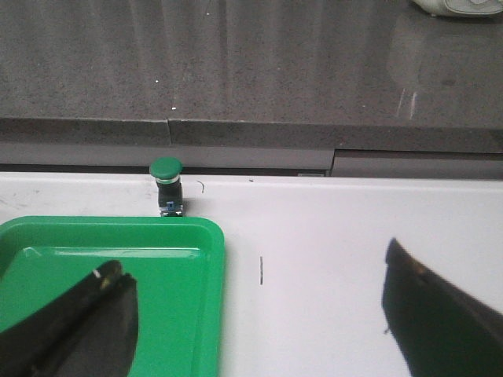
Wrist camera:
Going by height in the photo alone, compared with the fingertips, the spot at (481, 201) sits higher.
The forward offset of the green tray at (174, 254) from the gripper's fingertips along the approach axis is 29.2 cm.
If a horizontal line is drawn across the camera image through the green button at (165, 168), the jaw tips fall below it.
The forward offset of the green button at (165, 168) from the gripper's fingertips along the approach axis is 33.2 cm.
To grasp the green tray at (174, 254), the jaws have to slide left.
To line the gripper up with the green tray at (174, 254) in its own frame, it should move 9.2 cm left and 16.9 cm down.
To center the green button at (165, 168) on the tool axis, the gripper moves 10.4 cm left and 7.7 cm down.
